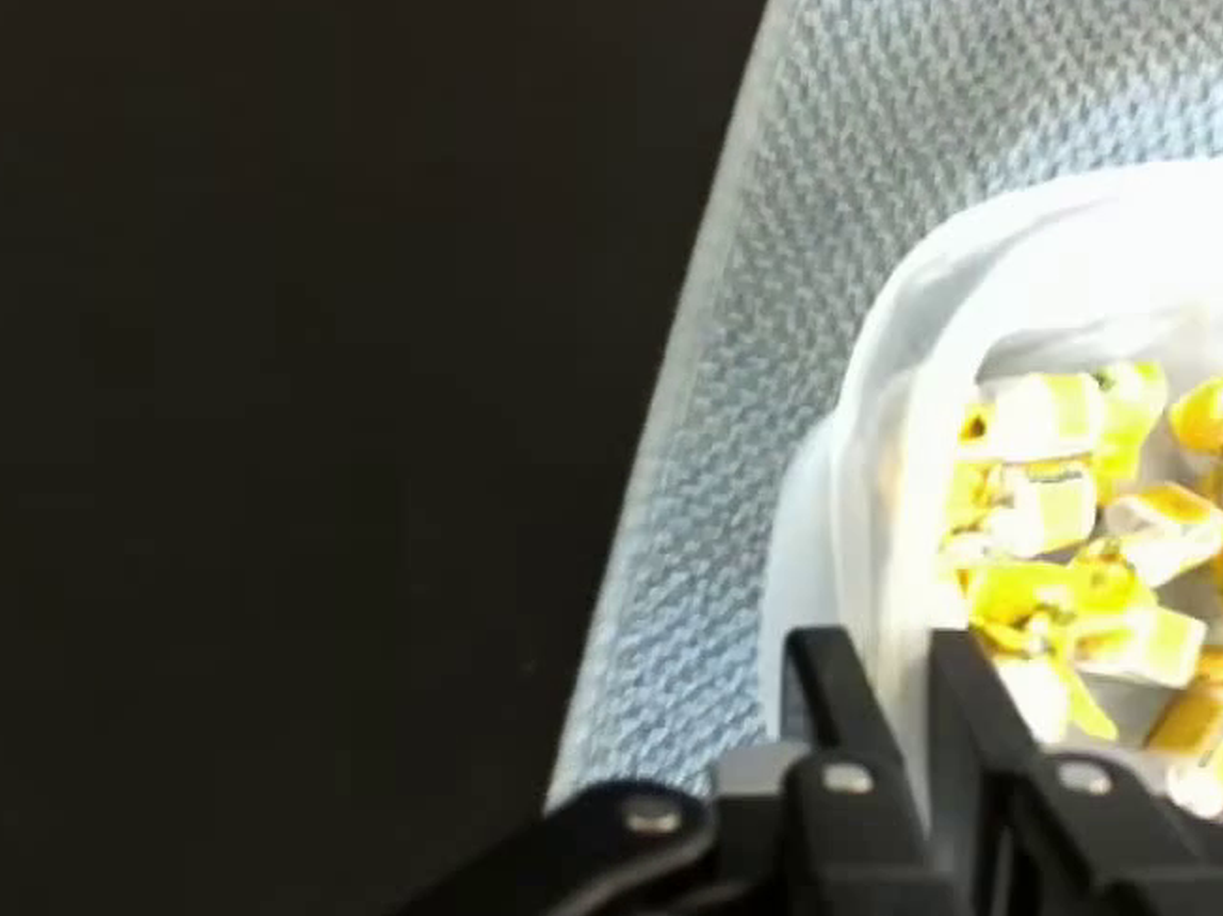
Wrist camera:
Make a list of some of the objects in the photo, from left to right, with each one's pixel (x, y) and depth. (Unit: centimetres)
- yellow food piece: [1005, 600]; 21.7 cm
- yellow food piece: [1046, 647]; 21.9 cm
- yellow food piece: [1061, 502]; 21.6 cm
- yellow food piece: [1107, 587]; 21.8 cm
- yellow food piece: [1161, 647]; 22.1 cm

